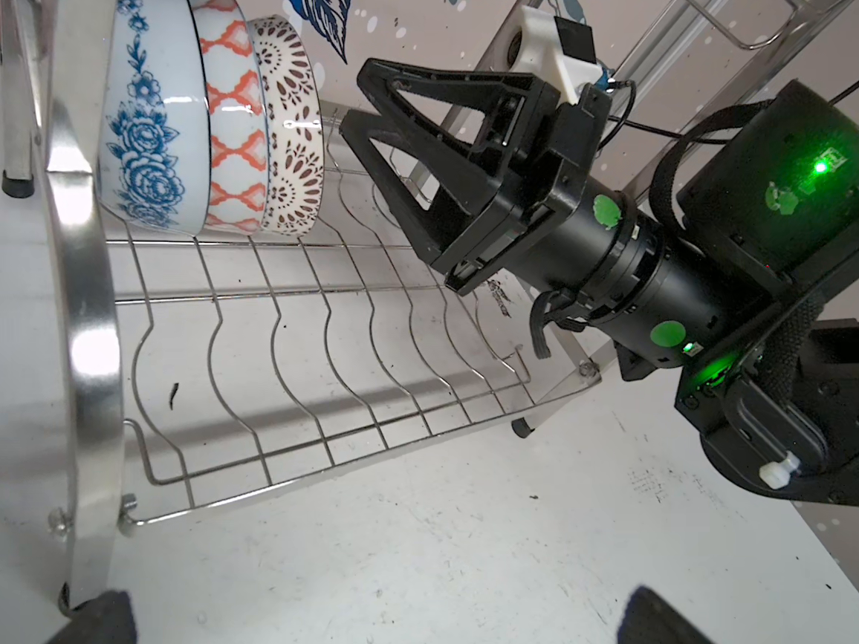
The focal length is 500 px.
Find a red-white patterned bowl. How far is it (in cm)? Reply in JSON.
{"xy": [230, 62], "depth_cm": 22.3}
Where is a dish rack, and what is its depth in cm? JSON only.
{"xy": [265, 362], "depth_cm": 31.9}
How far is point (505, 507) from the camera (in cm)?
34.8
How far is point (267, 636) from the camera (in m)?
0.232
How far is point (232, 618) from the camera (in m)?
0.229
